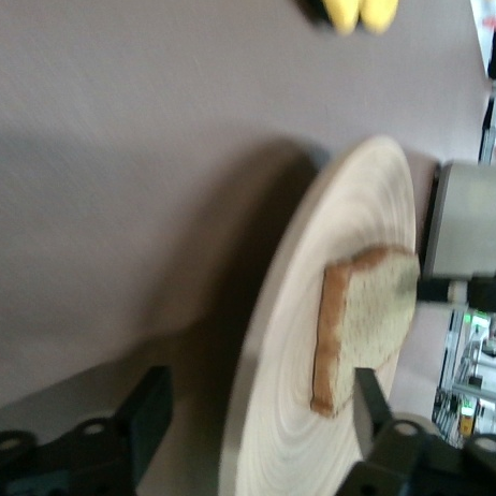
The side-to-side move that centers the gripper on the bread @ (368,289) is 0.065m to the right.
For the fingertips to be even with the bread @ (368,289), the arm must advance 0.122m.
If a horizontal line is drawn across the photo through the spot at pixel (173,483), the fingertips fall above it.
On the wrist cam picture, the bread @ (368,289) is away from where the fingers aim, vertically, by 0.020m up.
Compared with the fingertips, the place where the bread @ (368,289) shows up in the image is higher.
